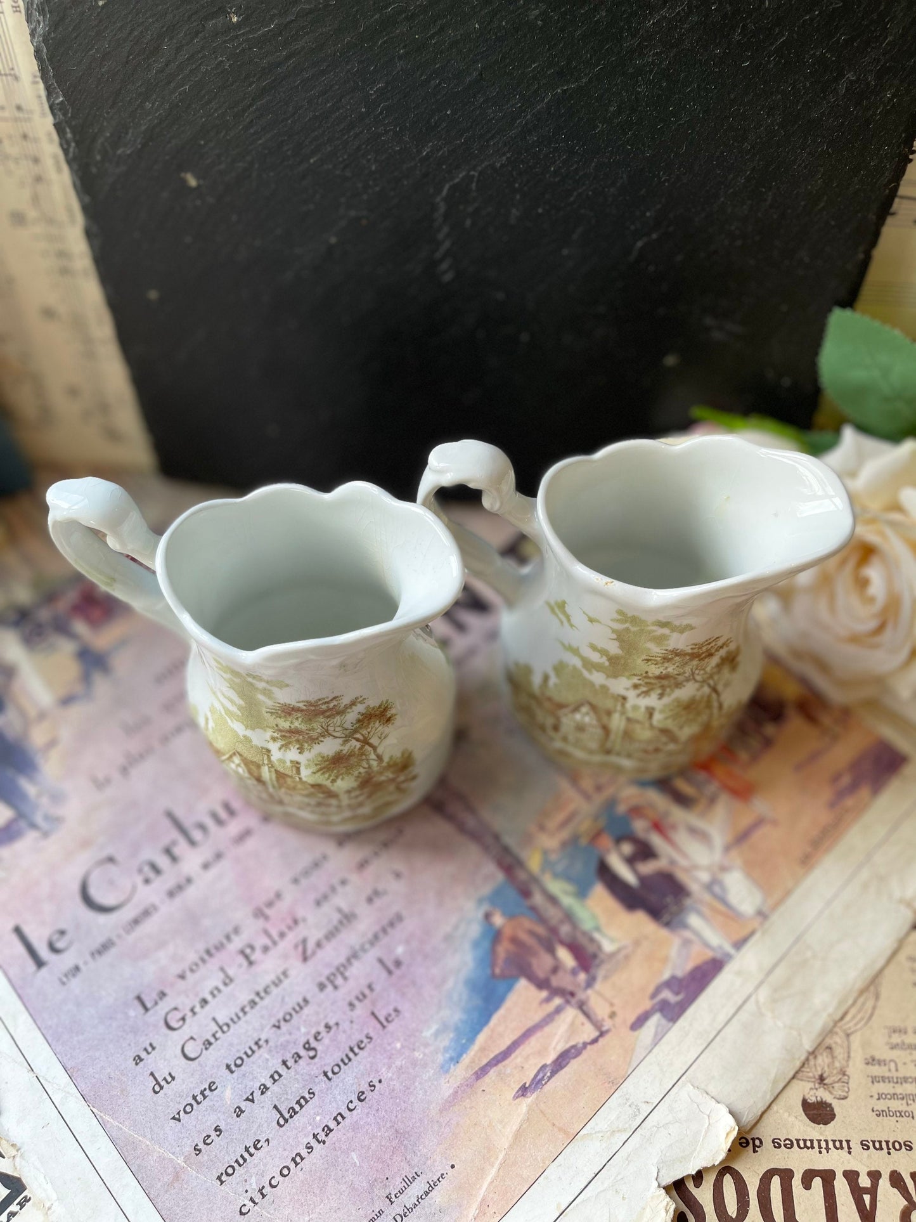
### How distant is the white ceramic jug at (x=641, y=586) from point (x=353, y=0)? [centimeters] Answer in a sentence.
The straight-line distance between point (x=353, y=0) and the white ceramic jug at (x=641, y=586) is 18.3 centimeters.

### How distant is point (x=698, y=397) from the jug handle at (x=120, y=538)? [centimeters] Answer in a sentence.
The straight-line distance between the jug handle at (x=120, y=538) and point (x=698, y=397) is 20.9 centimeters.

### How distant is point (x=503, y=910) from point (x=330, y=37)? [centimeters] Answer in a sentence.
The straight-line distance between point (x=330, y=37) and point (x=503, y=910) is 26.0 centimeters.

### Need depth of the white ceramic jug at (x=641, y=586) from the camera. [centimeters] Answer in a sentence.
The distance between the lens and the white ceramic jug at (x=641, y=586) is 37.6 centimeters.

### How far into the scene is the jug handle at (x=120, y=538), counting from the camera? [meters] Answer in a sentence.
The camera sees the jug handle at (x=120, y=538) at a depth of 0.327 meters.

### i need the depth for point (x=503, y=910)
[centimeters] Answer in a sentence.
Looking through the camera, point (x=503, y=910) is about 38.6 centimeters away.

